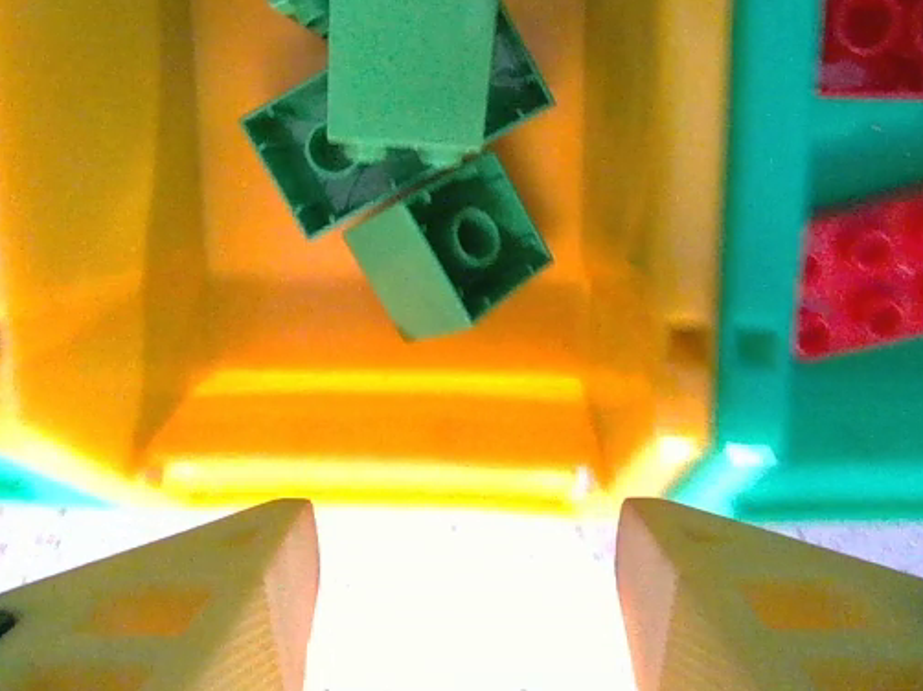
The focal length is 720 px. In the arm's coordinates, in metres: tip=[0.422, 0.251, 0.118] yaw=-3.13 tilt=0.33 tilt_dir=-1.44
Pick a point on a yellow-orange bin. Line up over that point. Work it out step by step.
Yellow-orange bin: pixel (50, 188)
Where the gripper would land: (480, 355)
Gap right in the image ≈ -0.074 m
Gap up in the image ≈ 0.045 m
Image right, in the arm's axes = (cos(yaw), sin(yaw)) = (cos(-3.13), sin(-3.13)) = (-1.000, -0.012)
Image up, in the arm's axes = (-sin(yaw), cos(yaw)) = (0.012, -1.000)
Move = gap right · image right + gap up · image up = -0.074 · (-1.000, -0.012) + 0.045 · (0.012, -1.000) = (0.075, -0.044) m
Goal = tip + move = (0.422, 0.251) + (0.075, -0.044) = (0.497, 0.207) m
Length of the move = √(0.075² + (-0.044)²) = 0.087 m
Lined up before the move (within 0.02 m)? 0.087 ≥ 0.02, so no
